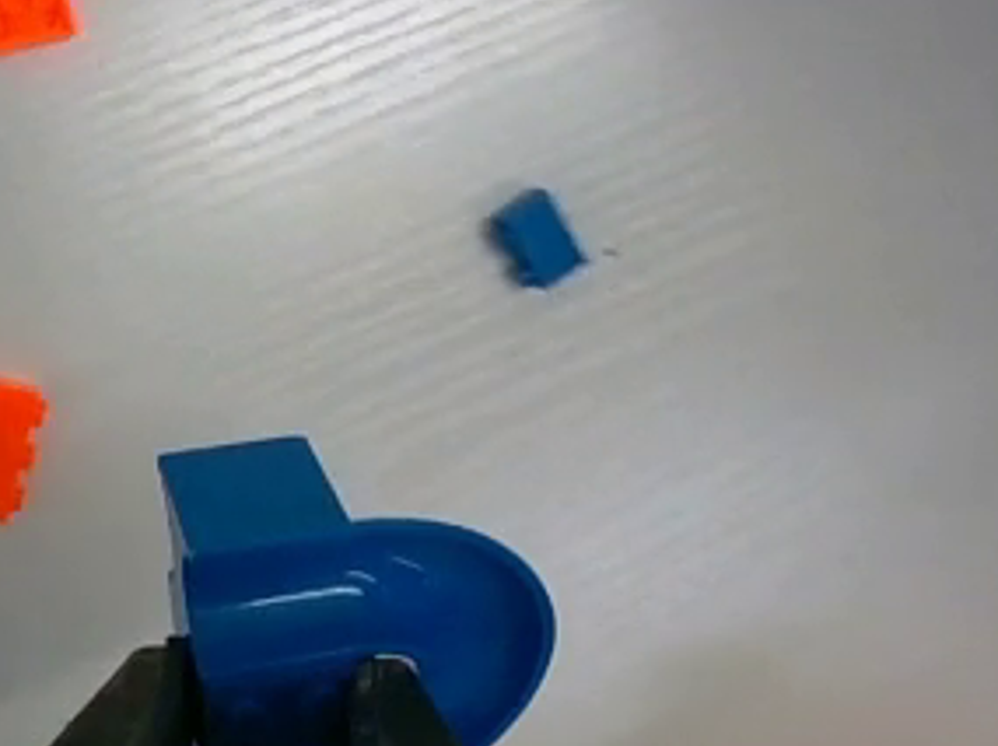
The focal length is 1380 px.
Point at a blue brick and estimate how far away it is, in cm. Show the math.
Position in the image: (537, 239)
Endpoints: (515, 202), (558, 282)
Apparent span = √((558 − 515)² + (282 − 202)²) = 91 px
Real span ≈ 1.6 cm
Distance = focal length × real span ÷ apparent span = 1380 × 1.6 ÷ 91 = 24.3 cm
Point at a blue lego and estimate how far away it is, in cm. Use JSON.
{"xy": [295, 590], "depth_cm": 14.6}
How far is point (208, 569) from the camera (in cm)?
14.4
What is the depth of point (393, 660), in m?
0.14
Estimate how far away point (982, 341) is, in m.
0.28
